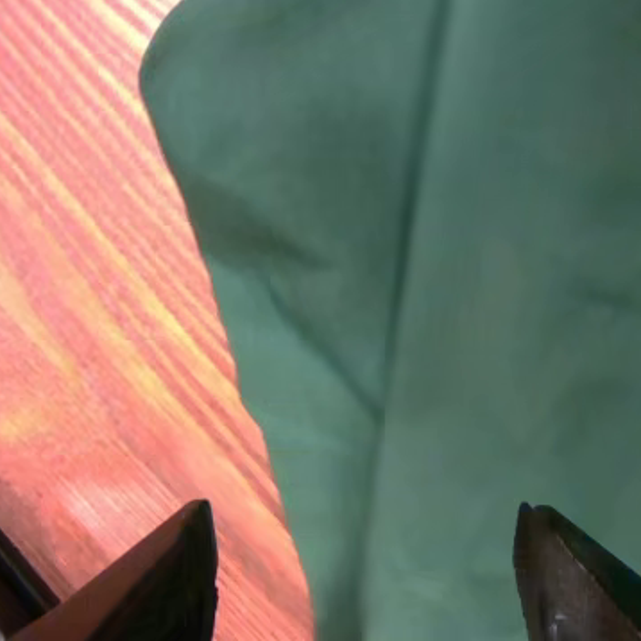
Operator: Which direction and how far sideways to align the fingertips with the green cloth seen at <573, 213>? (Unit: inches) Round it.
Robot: 2 in to the right, approximately.
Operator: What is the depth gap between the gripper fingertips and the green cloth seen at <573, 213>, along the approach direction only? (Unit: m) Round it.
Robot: Roughly 0.09 m.
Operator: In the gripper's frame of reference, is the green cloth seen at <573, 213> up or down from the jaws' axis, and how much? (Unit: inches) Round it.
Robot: Shift 1 in up.
